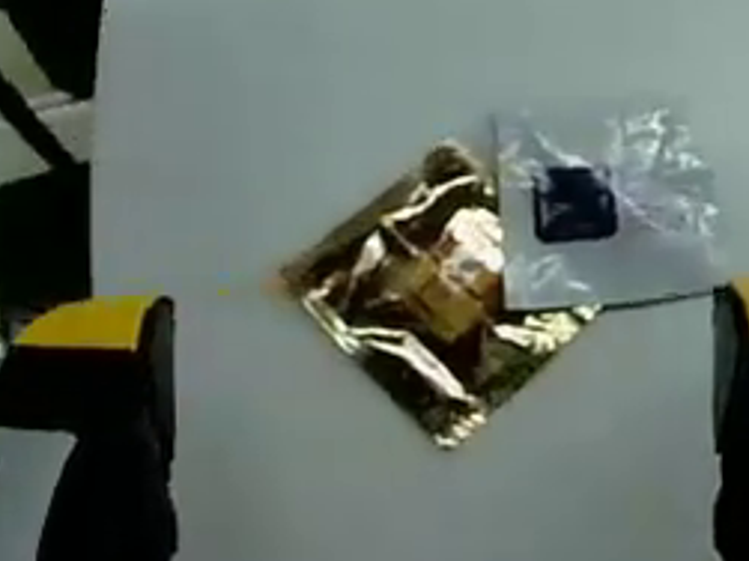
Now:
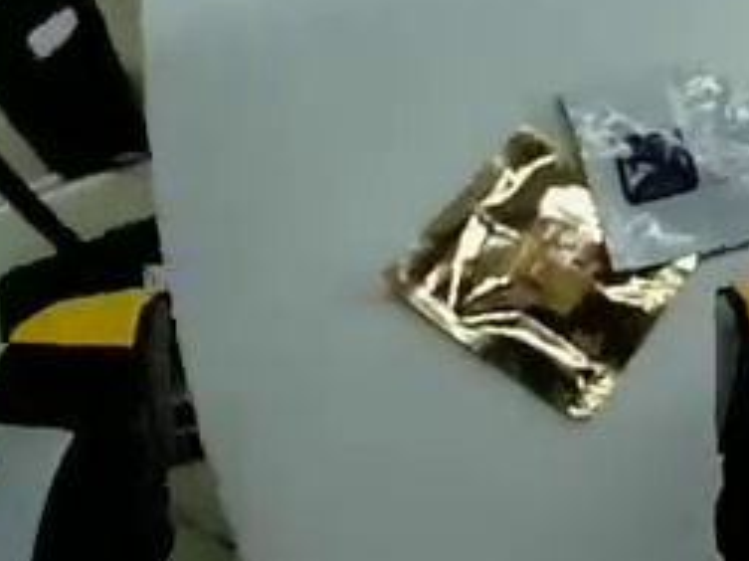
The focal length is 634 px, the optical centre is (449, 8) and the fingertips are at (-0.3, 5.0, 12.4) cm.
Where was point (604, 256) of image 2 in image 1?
[499, 291]
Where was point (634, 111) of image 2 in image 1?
[565, 142]
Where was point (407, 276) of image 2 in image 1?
[304, 276]
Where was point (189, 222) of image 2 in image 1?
[117, 188]
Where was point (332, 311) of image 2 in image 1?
[229, 299]
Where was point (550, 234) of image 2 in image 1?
[450, 258]
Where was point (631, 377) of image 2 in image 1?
[511, 413]
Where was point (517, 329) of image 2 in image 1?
[401, 348]
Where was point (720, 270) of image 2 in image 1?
[625, 321]
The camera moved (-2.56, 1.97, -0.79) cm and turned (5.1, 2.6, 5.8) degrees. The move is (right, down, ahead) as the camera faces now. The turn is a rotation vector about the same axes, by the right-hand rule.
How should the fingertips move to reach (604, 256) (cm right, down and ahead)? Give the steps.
Match in image 1: (499, 291)
Lens distortion: noticeable, but triangulation still works here
Corrected for the turn = (499, 291) rotated by (-5.1, -2.6, -5.8) degrees = (504, 355)
Disparity in x = 504 - 604 = -100 px
Pixels from centre = 504 - 449 = 55 px
Depth = (focal length * move right - pixels from centre * move ahead) / disparity = (634 * (-2.56) - 55 * (-0.79)) / (-100) = (-1623.04 - (-43.45)) / (-100) = -1579.59 / (-100) = 15.8 cm
Right of the camera: about 4.2 cm
Down from the camera: about 6.7 cm
From the fingertips = (right, down, depth) - fingertips = (4.2, 6.7, 15.8) - (-0.3, 5.0, 12.4) = (4.5, 1.7, 3.4) cm
Would the fingertips close on that exact spot? no
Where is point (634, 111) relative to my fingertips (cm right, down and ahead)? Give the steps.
Match in image 1: (565, 142)
Lens distortion: small
Corrected for the turn = (565, 142) rotated by (-5.1, -2.6, -5.8) degrees = (554, 190)
Disparity in x = 554 - 634 = -80 px
Pixels from centre = 554 - 449 = 105 px
Depth = (focal length * move right - pixels from centre * move ahead) / disparity = (634 * (-2.56) - 105 * (-0.79)) / (-80) = (-1623.04 - (-82.95)) / (-80) = -1540.09 / (-80) = 19.3 cm
Right of the camera: about 5.8 cm
Down from the camera: about 3.2 cm
From the fingertips = (right, down, depth) - fingertips = (5.8, 3.2, 19.3) - (-0.3, 5.0, 12.4) = (6.1, -1.8, 6.9) cm
Would the fingertips close on that exact spot? no
